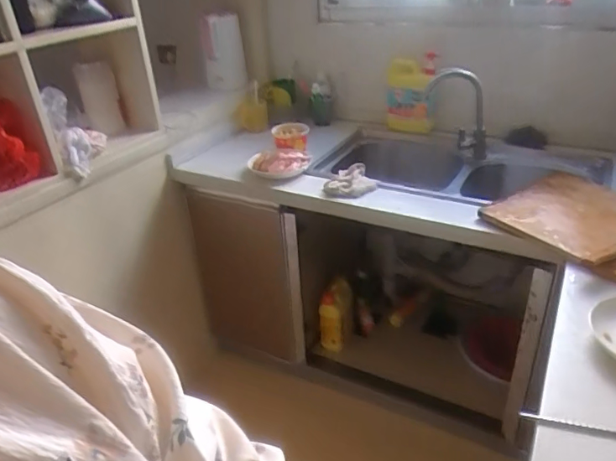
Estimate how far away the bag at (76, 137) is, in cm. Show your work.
Endpoints: (40, 91), (101, 152)
Physical size ~ 20.0 cm
Size in pixels = sqrt((101 - 40)**2 + (152 - 91)**2) = 86 px
Focal length ~ 500 px
Distance from the camera = focal length * physical size / size in pixels = 500 * 20.0 / 86 = 116.3 cm
